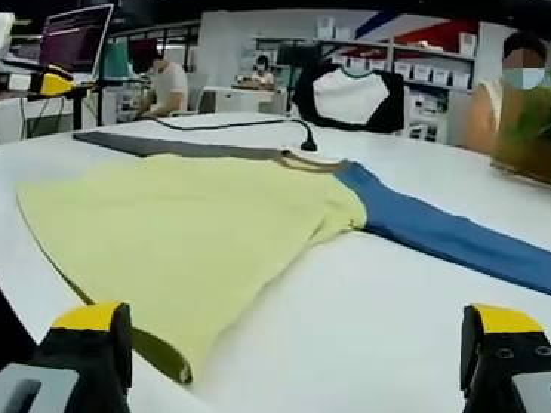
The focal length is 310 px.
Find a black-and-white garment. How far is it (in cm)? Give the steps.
Position in the image: (332, 98)
Edges: (294, 89), (403, 106)
Span in the image = sqrt((403 - 294)^2 + (106 - 89)^2) = 110 px
True span: about 46.4 cm
Distance = focal length * true span / span in the image = 310 * 46.4 / 110 = 130.8 cm
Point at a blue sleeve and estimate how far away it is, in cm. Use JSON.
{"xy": [400, 219], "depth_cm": 33.2}
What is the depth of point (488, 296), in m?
0.200
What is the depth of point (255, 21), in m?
5.653
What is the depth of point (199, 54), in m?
6.145
